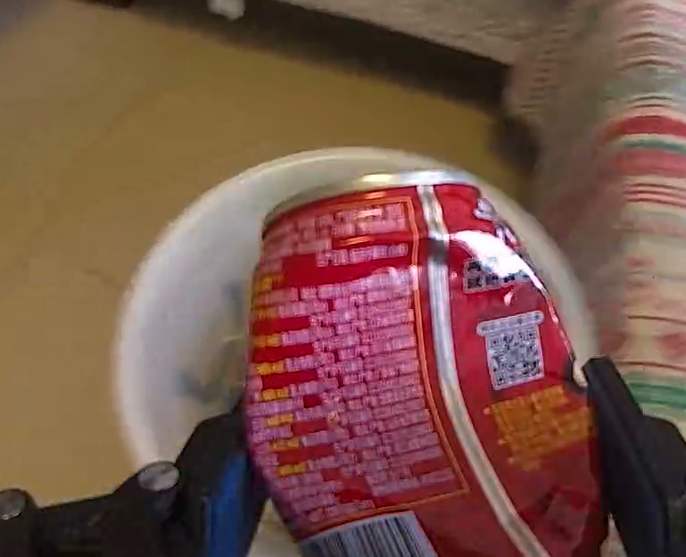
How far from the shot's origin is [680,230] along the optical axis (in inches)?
8.30

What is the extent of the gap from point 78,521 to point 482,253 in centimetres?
8.6

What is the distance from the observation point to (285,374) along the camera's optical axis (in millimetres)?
94

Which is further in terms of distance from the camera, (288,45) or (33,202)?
(288,45)

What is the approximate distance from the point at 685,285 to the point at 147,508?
0.215 metres

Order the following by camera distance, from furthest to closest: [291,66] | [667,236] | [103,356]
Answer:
1. [291,66]
2. [103,356]
3. [667,236]

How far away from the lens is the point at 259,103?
65.2cm

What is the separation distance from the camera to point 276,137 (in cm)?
62.8

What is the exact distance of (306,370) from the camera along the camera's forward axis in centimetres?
9.3

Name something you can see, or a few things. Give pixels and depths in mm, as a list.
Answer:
- white waste bin [164,312]: 227 mm
- dented red drink can [414,411]: 87 mm

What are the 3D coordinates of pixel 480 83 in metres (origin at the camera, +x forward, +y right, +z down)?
(0.598, 0.156, -0.228)

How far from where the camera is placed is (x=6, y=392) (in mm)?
487

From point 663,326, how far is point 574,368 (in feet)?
0.427

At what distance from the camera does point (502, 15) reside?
0.495m

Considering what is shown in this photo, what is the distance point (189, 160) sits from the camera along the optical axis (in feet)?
2.012

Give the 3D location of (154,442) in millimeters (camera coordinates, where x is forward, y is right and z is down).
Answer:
(192, -72, 61)

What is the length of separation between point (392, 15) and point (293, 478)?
22.08 inches

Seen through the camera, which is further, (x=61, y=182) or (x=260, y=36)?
(x=260, y=36)
